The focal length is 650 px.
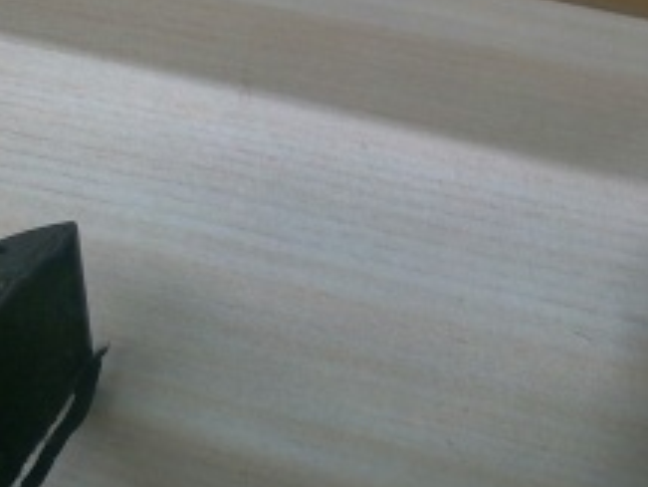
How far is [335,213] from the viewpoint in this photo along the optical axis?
0.366 feet

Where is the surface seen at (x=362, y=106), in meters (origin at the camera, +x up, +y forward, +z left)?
(0.026, 0.120, -0.007)

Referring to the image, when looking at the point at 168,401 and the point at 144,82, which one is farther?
the point at 144,82

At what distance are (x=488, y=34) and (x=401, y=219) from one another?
0.044 meters

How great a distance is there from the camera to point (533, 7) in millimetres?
127

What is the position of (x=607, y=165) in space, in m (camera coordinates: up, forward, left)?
(0.014, 0.114, -0.050)

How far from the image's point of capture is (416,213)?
0.365 feet

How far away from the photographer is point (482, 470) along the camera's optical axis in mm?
96

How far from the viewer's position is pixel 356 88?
4.78 inches

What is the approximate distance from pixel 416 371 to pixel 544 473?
23 mm

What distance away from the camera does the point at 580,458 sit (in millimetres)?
96

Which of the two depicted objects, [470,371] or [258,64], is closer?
[470,371]

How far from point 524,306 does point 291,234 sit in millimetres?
40

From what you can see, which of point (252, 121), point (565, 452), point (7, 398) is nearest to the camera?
point (7, 398)

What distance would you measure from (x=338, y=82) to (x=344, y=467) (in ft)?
0.224

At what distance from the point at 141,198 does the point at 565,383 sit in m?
0.076

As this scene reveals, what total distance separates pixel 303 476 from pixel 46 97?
0.274 feet

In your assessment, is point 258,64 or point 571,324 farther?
point 258,64

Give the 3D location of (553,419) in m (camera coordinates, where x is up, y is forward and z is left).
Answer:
(-0.026, 0.098, -0.034)

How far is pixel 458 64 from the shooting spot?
123 mm

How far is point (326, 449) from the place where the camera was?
0.097 m

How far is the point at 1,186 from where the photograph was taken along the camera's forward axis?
0.116 meters

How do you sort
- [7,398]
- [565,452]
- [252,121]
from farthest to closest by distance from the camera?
1. [252,121]
2. [565,452]
3. [7,398]
